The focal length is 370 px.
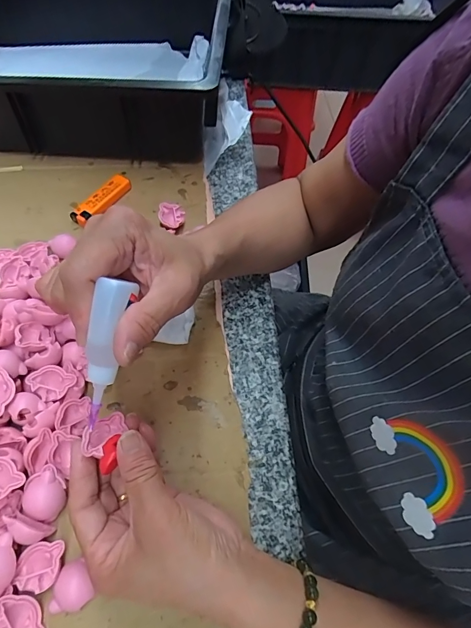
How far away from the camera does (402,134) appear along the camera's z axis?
10.92 inches

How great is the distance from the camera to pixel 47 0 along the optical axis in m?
0.550

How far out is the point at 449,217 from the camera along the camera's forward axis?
0.231 meters

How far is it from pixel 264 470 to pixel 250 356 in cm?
10.2

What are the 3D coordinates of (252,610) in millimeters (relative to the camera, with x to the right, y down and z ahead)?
(8, 163, 196)

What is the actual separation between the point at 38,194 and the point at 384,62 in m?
1.180

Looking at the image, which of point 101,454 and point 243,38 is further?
point 243,38

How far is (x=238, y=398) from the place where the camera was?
32.4 cm

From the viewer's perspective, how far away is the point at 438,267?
0.228 m

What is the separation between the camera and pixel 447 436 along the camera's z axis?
0.213 m

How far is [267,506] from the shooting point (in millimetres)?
278

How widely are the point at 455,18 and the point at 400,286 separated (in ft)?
0.487

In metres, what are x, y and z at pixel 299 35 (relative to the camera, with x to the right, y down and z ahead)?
(0.151, -0.692, 1.010)

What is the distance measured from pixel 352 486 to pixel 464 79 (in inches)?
11.63

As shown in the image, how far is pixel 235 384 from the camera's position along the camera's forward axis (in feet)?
1.086

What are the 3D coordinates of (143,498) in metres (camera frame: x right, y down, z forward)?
(-0.053, 0.106, 0.201)

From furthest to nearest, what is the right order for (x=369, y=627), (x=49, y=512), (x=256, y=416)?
(x=256, y=416) > (x=49, y=512) > (x=369, y=627)

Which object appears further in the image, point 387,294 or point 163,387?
point 163,387

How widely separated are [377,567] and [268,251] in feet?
0.985

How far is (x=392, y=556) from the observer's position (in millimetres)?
323

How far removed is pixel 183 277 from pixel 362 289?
0.453 feet

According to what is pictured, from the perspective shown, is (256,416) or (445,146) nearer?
(445,146)

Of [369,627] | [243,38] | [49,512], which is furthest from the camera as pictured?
[243,38]
